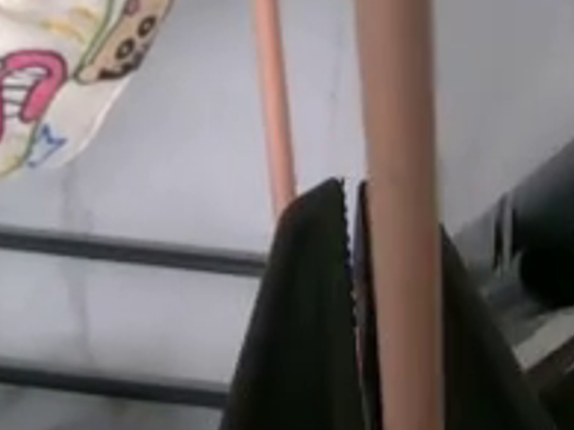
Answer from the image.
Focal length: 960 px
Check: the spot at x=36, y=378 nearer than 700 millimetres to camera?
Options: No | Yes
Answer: No
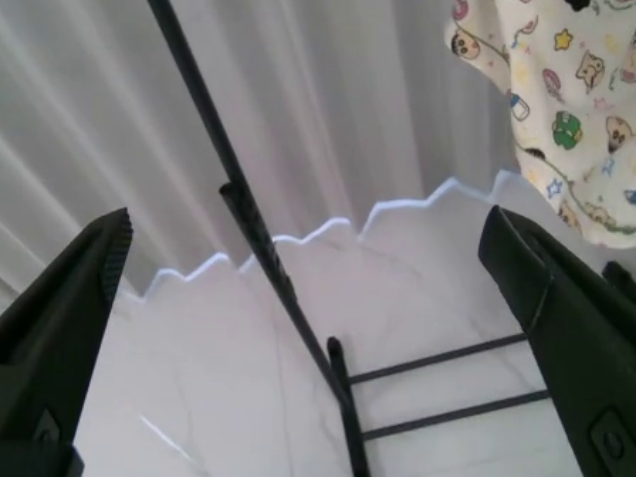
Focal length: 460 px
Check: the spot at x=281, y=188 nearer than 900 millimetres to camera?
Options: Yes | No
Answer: No
